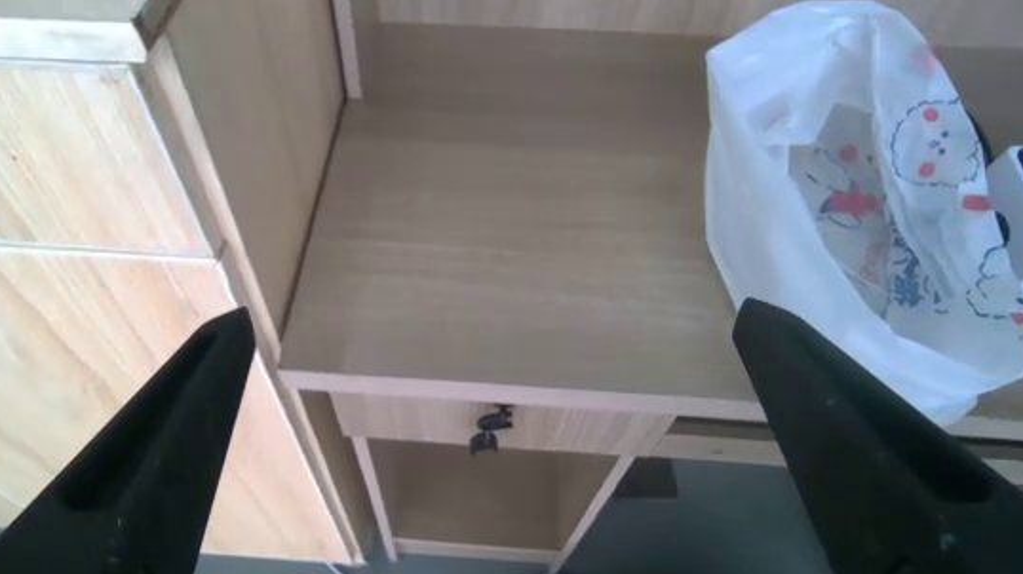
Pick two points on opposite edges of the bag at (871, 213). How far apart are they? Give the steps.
Actual size ≈ 20.7 cm
Edge pixels: (715, 260), (983, 180)
Apparent size = √((983 - 715)² + (260 - 180)²) = 280 px
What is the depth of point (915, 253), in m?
0.508
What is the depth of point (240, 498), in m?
0.789
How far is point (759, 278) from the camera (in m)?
0.451
